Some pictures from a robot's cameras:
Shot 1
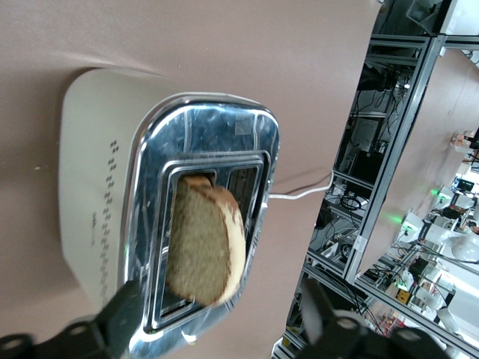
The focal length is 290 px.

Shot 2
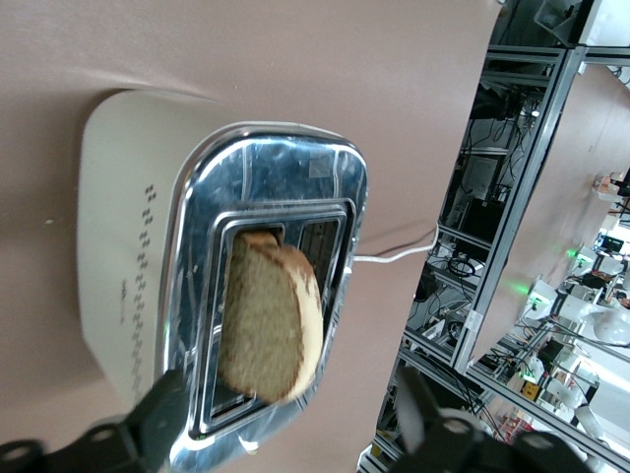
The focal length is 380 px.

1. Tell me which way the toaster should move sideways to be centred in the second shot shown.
right
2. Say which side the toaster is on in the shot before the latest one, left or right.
left
